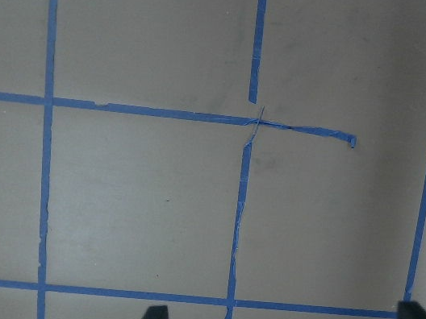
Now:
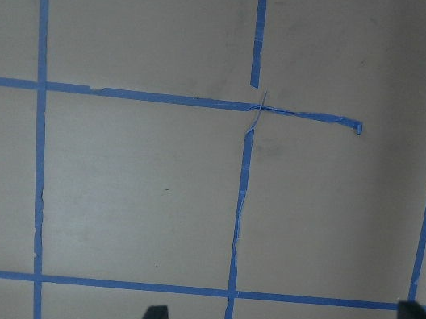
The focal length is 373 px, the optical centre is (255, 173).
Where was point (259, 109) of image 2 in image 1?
[257, 123]
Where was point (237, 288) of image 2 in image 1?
[236, 297]
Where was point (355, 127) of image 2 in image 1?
[349, 141]
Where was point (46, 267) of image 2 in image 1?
[50, 277]
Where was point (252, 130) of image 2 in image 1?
[250, 144]
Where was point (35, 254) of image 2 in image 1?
[40, 264]
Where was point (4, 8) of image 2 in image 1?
[14, 28]
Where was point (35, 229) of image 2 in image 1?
[40, 240]
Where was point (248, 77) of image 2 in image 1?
[247, 93]
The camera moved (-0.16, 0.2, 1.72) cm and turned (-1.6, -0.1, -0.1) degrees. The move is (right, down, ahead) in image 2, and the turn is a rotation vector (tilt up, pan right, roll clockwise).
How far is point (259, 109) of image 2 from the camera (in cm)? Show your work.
Same point in image 1: (257, 123)
Lens distortion: small
Without the rotation = (257, 123) rotated by (1.6, 0.1, 0.1) degrees = (258, 112)
Parallax in y = 112 − 109 = 3 px, too small to triangulate
Depth by eye ≈ 44.6 cm
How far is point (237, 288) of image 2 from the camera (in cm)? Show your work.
Same point in image 1: (236, 297)
Lens distortion: small
Without the rotation = (236, 297) rotated by (1.6, 0.1, 0.1) degrees = (237, 285)
Parallax in y = 285 − 288 = -3 px, too small to triangulate
Depth by eye ≈ 48.5 cm
